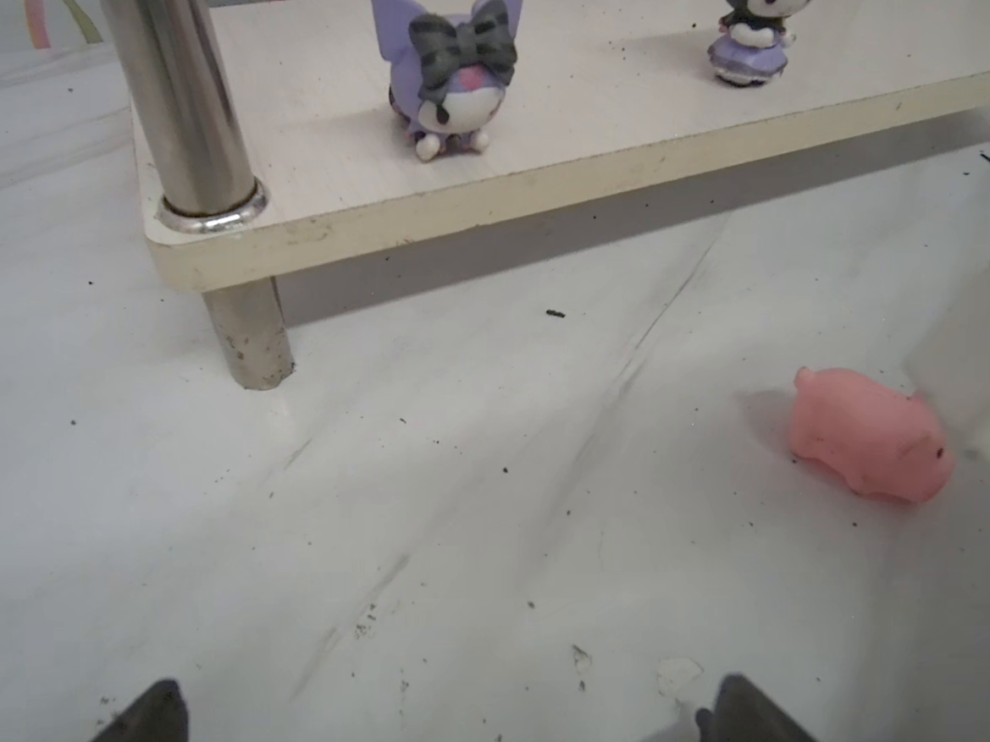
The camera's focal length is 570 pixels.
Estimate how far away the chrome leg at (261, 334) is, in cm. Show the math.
Physical size ≈ 2.2 cm
Edges: (220, 344), (285, 329)
Size in the image = √((285 − 220)² + (344 − 329)²) = 67 px
Distance = focal length × physical size ÷ size in the image = 570 × 2.2 ÷ 67 = 18.7 cm
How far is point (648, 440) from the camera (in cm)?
19.7
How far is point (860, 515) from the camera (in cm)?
18.0
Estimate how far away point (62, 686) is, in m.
0.144
